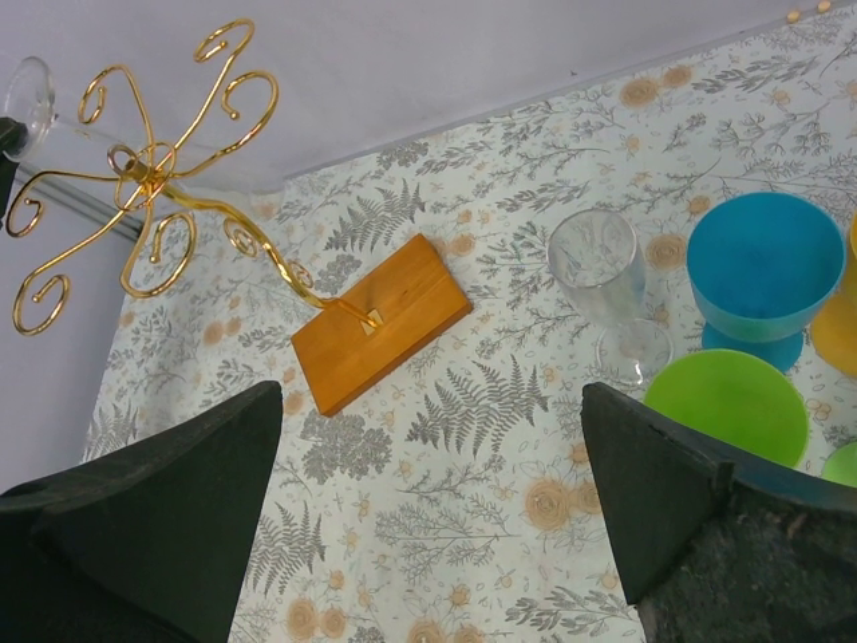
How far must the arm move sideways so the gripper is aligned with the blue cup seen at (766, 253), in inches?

Measured sideways from the fingers, the position of the blue cup seen at (766, 253) is 9.1 inches to the right.

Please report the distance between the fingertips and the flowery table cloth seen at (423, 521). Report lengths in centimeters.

Measured from the fingertips, the flowery table cloth seen at (423, 521) is 41.2 centimeters away.

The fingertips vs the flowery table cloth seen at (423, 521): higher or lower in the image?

In the image, the fingertips appear higher than the flowery table cloth seen at (423, 521).

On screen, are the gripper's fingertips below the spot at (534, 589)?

No.

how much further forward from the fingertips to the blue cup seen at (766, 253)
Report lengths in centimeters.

The fingertips would draw level with the blue cup seen at (766, 253) after a forward move of 19.1 centimeters.

